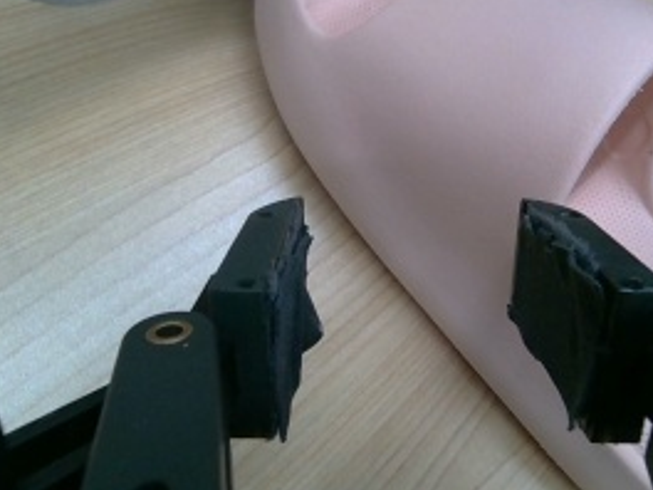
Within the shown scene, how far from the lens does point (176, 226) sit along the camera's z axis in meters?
0.165

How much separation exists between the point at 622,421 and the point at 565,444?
88 millimetres

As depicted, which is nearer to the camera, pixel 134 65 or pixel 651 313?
pixel 651 313

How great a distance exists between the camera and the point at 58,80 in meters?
0.171

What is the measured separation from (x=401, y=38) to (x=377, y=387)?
0.338ft

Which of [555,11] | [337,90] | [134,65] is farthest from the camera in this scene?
[134,65]

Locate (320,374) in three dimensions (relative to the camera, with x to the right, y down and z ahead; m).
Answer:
(-0.002, 0.039, 0.160)

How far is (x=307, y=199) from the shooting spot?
180 mm

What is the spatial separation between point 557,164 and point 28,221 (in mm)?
142

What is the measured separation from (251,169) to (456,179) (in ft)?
0.230

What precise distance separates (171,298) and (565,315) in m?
0.110

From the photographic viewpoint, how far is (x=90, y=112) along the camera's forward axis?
17.0cm

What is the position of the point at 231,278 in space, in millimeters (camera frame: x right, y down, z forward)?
(-14, 5, 78)

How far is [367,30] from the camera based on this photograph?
15.3 cm

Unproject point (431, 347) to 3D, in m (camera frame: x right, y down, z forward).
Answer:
(0.034, 0.033, 0.173)

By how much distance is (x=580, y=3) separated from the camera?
0.454 feet

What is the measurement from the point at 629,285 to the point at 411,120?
0.085 m

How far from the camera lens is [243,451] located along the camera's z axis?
148 millimetres

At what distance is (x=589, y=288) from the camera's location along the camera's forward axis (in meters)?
0.077

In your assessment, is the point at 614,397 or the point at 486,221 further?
the point at 486,221

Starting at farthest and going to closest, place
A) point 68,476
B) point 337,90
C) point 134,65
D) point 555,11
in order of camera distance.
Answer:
point 134,65
point 337,90
point 555,11
point 68,476

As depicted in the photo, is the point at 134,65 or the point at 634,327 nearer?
the point at 634,327

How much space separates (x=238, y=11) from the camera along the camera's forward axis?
0.655 ft
